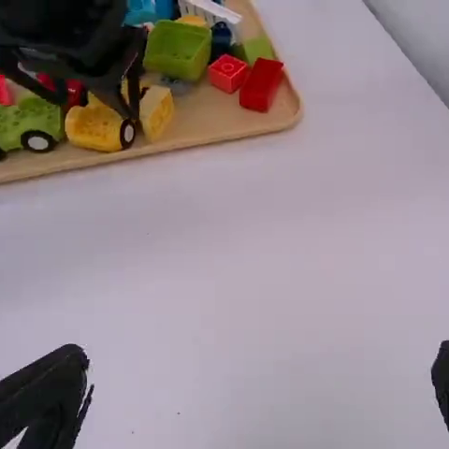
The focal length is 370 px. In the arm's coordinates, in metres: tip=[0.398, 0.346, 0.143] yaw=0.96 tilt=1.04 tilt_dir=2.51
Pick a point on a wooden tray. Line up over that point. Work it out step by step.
Wooden tray: at (210, 116)
Where the gripper would land: (255, 429)
Offset right in the image ≈ -0.050 m
Offset up in the image ≈ 0.297 m
Image right, in the arm's axes = (cos(yaw), sin(yaw)) = (cos(0.96), sin(0.96)) = (0.574, 0.819)
Image up, in the arm's axes = (-sin(yaw), cos(yaw)) = (-0.819, 0.574)
Move = offset right * image right + offset up * image up = -0.050 * (0.574, 0.819) + 0.297 * (-0.819, 0.574) = (-0.272, 0.130) m
Goal = tip + move = (0.398, 0.346) + (-0.272, 0.130) = (0.126, 0.476) m
Distance to move = sqrt((-0.272)^2 + 0.130^2) = 0.301 m
Lined up before the move (within 0.02 m)? 0.301 >= 0.02, so no
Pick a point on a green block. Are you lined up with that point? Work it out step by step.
Green block: at (179, 47)
Where the gripper would land: (255, 429)
Offset right in the image ≈ -0.086 m
Offset up in the image ≈ 0.368 m
Image right, in the arm's axes = (cos(yaw), sin(yaw)) = (cos(0.96), sin(0.96)) = (0.574, 0.819)
Image up, in the arm's axes = (-sin(yaw), cos(yaw)) = (-0.819, 0.574)
Move = offset right * image right + offset up * image up = -0.086 * (0.574, 0.819) + 0.368 * (-0.819, 0.574) = (-0.351, 0.141) m
Goal = tip + move = (0.398, 0.346) + (-0.351, 0.141) = (0.047, 0.487) m
Distance to move = sqrt((-0.351)^2 + 0.141^2) = 0.378 m
Lined up (within 0.02 m)? 0.378 >= 0.02, so no
